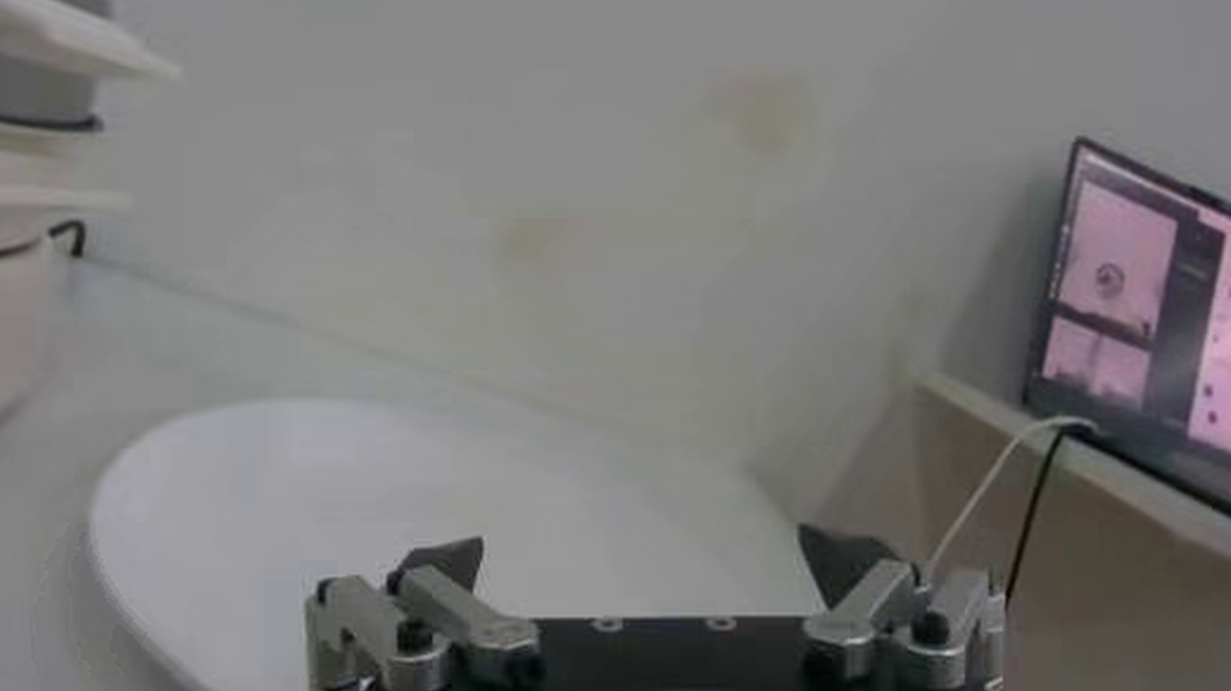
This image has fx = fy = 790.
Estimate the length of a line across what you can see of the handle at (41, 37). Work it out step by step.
Real size ≈ 2.4 cm
Edges: (32, 62), (55, 0)
Apparent size = √((55 - 32)² + (62 - 0)²) = 66 px
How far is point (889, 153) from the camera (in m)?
0.729
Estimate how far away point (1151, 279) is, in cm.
72.2
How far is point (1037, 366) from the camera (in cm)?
67.9
